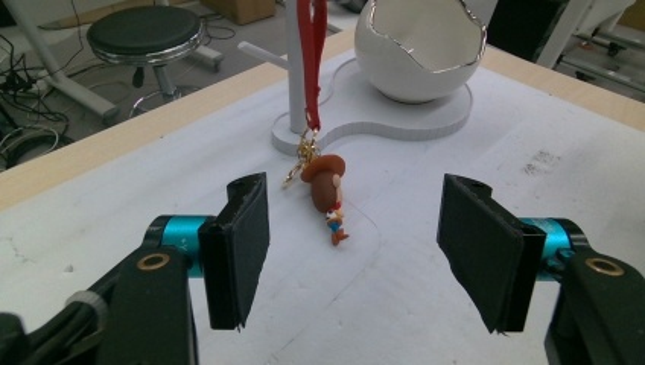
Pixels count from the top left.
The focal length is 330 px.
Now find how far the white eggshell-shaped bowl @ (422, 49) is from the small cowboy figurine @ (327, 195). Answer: My estimate is 24.0 cm.
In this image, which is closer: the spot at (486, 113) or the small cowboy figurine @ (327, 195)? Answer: The small cowboy figurine @ (327, 195) is nearer the lens.
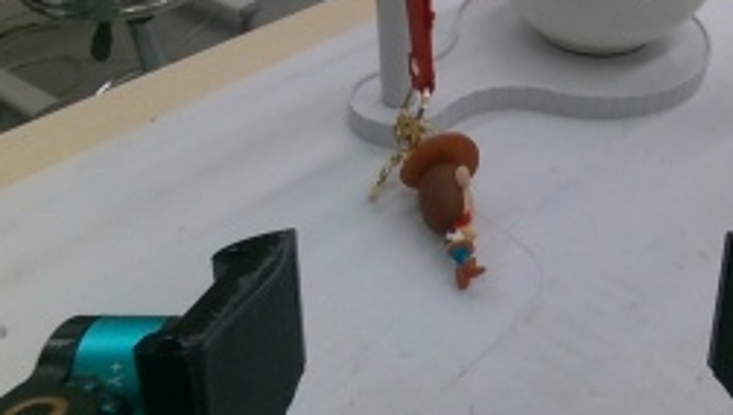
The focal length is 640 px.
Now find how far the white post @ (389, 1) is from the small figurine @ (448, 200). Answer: My estimate is 10.6 cm.
